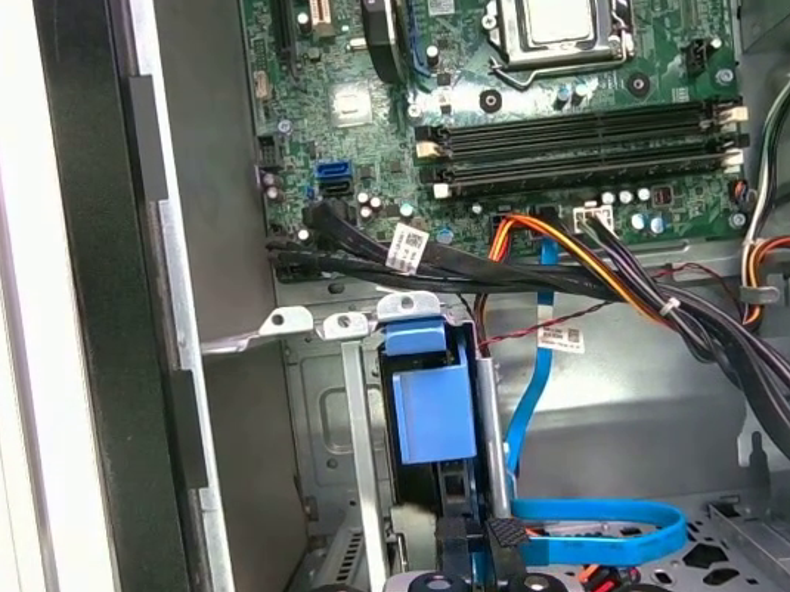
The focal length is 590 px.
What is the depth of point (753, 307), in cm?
27.9
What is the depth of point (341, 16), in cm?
29.2
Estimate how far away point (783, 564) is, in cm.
25.7
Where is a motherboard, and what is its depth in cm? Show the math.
Location: (437, 95)
Opposite edges: (253, 106), (743, 106)
Size in pixels = 743 − 253 = 490 px
Physical size ≈ 24.3 cm
Depth = focal length × physical size ÷ size in pixels = 590 × 24.3 ÷ 490 = 29.3 cm
